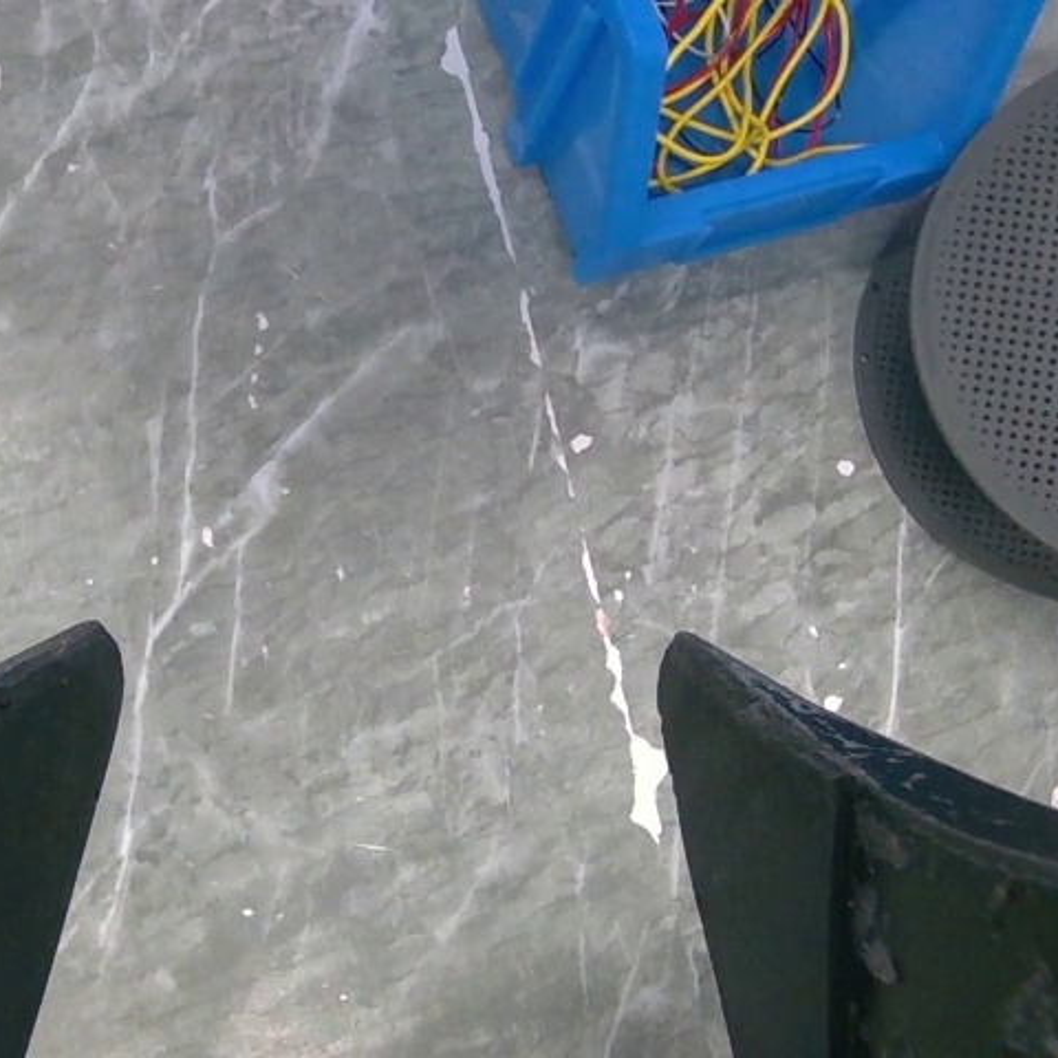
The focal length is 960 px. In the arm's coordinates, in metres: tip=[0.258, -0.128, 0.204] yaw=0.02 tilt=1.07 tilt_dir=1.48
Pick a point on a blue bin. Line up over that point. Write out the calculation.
Blue bin: pixel (580, 45)
Going straight down, the gripper lands at: (308, 676)
Offset right in the image ≈ 0.073 m
Offset up in the image ≈ 0.194 m
Image right, in the arm's axes = (cos(yaw), sin(yaw)) = (cos(0.02), sin(0.02)) = (1.000, 0.020)
Image up, in the arm's axes = (-sin(yaw), cos(yaw)) = (-0.020, 1.000)
Move = offset right · image right + offset up · image up = 0.073 · (1.000, 0.020) + 0.194 · (-0.020, 1.000) = (0.069, 0.195) m
Target = tip + move = (0.258, -0.128) + (0.069, 0.195) = (0.327, 0.067) m
Length of the move = √(0.069² + 0.195²) = 0.207 m
Lined up before moving (within 0.02 m)? 0.207 ≥ 0.02, so no
